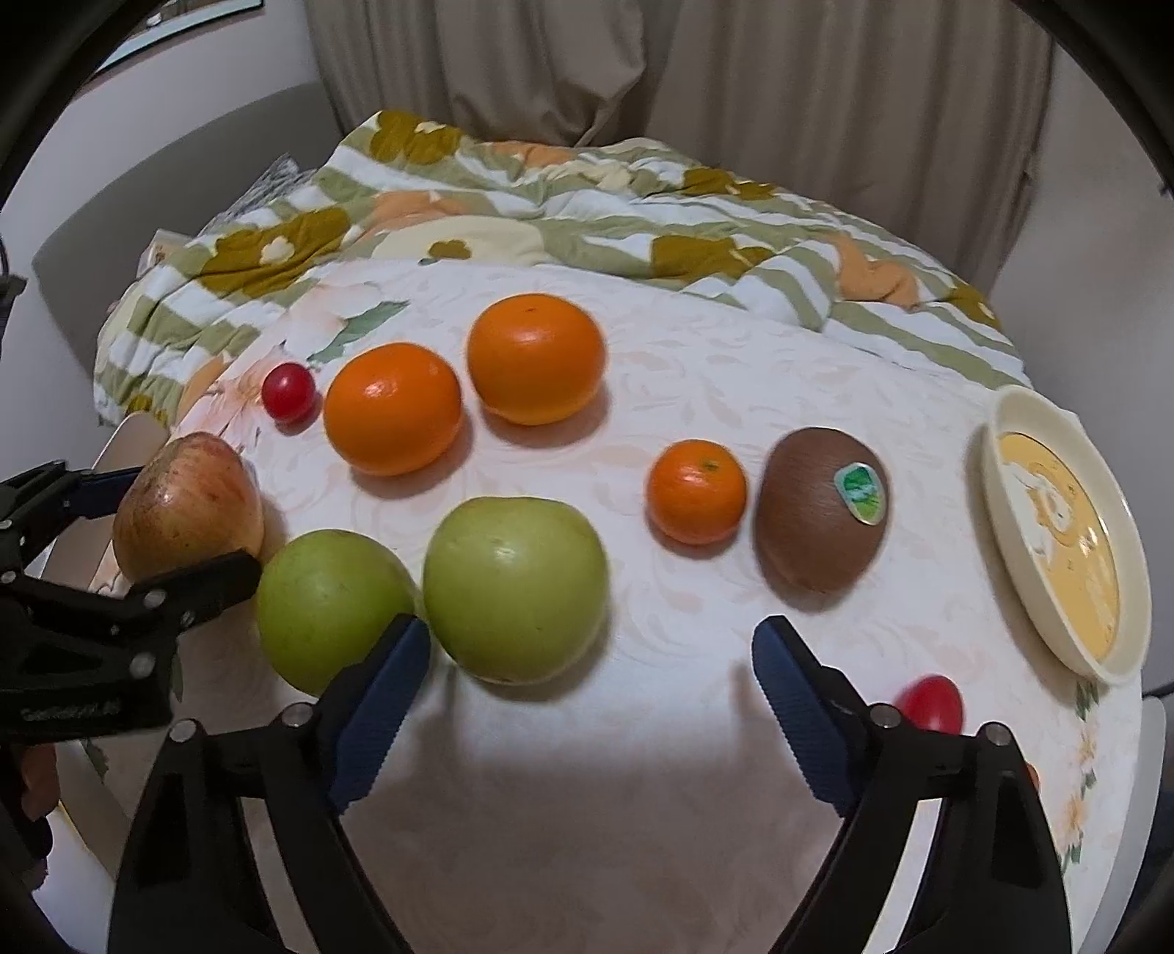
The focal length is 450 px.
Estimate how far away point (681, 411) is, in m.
0.20
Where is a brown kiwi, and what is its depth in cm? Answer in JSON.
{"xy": [808, 538], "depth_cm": 12.9}
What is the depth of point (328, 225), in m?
0.65
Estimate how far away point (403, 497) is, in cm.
17.2
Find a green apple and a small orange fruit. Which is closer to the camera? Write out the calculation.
Green apple: at (515, 571), depth ≈ 10.8 cm
Small orange fruit: at (536, 352), depth ≈ 15.8 cm
Comparison: 10.8 < 15.8
Closer: green apple
